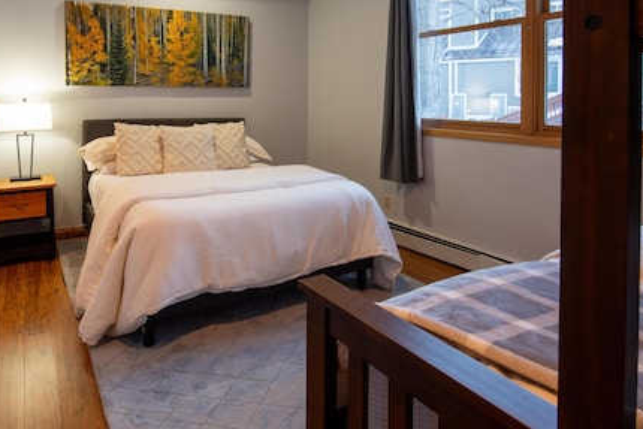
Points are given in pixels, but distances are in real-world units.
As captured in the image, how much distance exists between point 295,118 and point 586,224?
507 cm

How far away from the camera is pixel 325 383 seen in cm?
110

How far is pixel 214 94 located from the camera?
4947 millimetres

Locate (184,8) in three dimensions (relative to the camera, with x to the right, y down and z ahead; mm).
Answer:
(-1227, -1842, 4683)

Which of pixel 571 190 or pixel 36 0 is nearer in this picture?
pixel 571 190

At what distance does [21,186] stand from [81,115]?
911mm

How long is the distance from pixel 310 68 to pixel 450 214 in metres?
2.32

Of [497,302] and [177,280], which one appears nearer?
[497,302]

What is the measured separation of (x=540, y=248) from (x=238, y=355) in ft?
6.72

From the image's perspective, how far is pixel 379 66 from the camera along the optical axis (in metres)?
4.53

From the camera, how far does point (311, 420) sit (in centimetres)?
116

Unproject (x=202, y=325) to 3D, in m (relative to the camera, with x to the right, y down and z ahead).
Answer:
(-0.64, 0.59, 2.79)

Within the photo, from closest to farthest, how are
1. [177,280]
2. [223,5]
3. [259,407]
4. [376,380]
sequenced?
[376,380], [259,407], [177,280], [223,5]

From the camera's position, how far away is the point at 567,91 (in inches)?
21.6

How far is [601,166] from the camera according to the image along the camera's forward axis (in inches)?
20.5

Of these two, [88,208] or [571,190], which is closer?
[571,190]

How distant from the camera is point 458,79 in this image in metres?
3.96

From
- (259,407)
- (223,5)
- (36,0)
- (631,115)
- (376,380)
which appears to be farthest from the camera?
(223,5)

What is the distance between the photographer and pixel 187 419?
76.9 inches

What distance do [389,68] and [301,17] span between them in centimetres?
160

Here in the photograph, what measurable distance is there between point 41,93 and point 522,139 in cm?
366

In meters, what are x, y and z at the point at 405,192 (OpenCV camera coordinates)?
(0.69, -0.18, 4.43)

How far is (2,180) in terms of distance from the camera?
13.3ft
